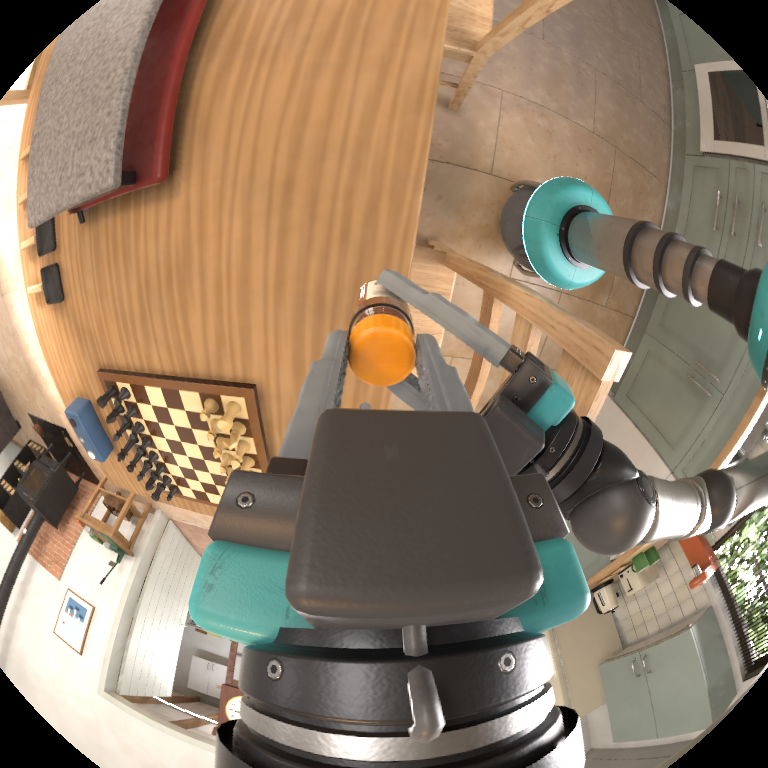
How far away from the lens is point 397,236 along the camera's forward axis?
323mm

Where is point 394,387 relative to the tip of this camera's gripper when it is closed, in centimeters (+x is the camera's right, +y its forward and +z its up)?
(0.9, 3.7, -2.6)

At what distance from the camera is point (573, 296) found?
111.1 centimetres

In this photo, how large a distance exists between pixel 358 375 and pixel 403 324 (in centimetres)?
3.8

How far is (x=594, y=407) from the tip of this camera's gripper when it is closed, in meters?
0.234

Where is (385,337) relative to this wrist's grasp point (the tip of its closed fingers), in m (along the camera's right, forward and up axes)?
(0.002, -0.018, 0.001)

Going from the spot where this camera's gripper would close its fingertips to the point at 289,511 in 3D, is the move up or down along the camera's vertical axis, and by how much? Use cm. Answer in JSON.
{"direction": "down", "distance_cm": 5.0}

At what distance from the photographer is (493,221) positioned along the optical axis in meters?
0.948

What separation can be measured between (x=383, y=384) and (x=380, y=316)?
39 mm

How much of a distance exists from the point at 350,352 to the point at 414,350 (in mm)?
35

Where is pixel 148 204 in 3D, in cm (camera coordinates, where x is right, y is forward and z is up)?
(-34.2, 25.9, 26.1)

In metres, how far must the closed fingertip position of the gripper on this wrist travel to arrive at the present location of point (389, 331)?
0.021

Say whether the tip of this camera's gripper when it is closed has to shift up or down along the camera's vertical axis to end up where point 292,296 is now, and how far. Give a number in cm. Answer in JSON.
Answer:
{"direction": "up", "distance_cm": 9.4}

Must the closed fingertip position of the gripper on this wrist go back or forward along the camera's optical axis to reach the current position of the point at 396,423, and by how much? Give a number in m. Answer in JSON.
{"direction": "back", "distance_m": 0.119}

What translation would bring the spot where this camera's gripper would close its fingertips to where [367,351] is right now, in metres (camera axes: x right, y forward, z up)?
(-0.008, -0.013, -0.006)

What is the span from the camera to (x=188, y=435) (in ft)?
1.566

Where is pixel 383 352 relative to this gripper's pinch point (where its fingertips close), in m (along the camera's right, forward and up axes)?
(0.001, -0.013, -0.006)

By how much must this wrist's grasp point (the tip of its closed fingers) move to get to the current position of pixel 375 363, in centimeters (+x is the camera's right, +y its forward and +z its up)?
(-0.4, -0.9, -1.2)

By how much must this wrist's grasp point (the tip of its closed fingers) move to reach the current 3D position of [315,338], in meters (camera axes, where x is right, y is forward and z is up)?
(-0.096, 0.229, 0.041)

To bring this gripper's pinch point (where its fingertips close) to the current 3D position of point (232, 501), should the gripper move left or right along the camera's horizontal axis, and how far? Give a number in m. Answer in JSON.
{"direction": "left", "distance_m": 0.033}
